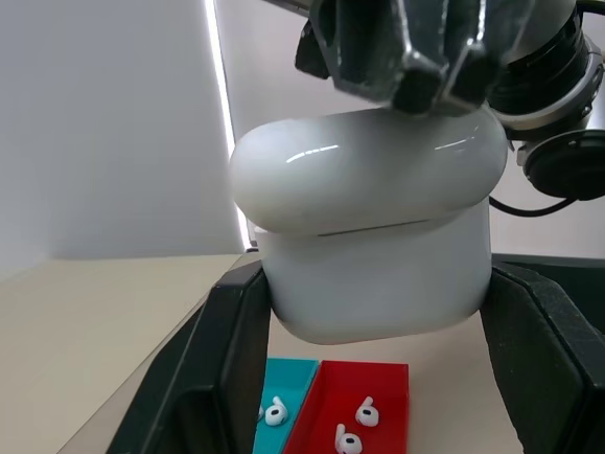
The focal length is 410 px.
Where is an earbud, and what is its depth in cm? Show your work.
Pixel: (368, 413)
Opposite edges: (367, 398), (367, 426)
Apparent span = 426 - 398 = 28 px
Actual span ≈ 2.2 cm
Distance from the camera = focal length × actual span / apparent span = 410 × 2.2 / 28 = 32.2 cm
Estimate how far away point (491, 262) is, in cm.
9.0
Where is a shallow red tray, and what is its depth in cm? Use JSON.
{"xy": [342, 384], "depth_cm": 35.4}
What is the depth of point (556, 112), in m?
0.248
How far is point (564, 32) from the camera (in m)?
0.215
